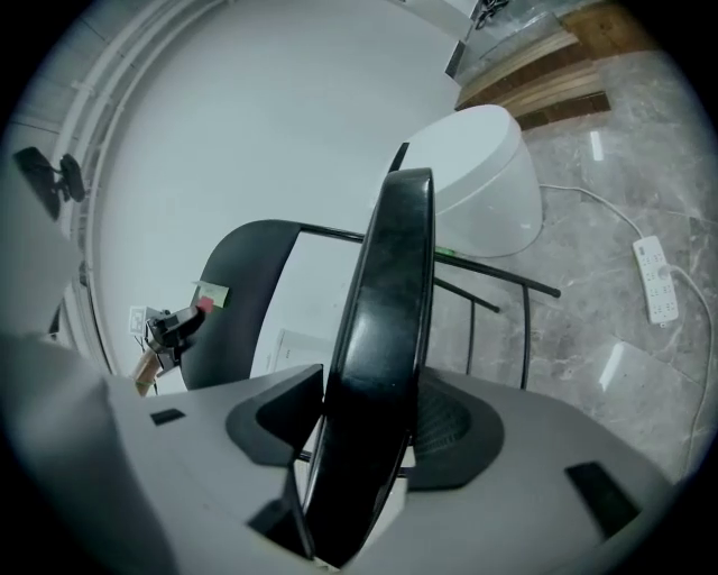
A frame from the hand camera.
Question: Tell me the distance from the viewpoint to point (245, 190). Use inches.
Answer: about 30.2 in

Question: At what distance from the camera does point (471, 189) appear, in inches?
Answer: about 13.7 in

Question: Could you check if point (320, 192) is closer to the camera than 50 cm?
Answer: no

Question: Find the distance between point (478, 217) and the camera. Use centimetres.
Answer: about 42.5 cm

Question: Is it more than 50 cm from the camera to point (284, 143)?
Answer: yes

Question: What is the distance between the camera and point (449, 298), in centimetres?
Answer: about 83.8 cm

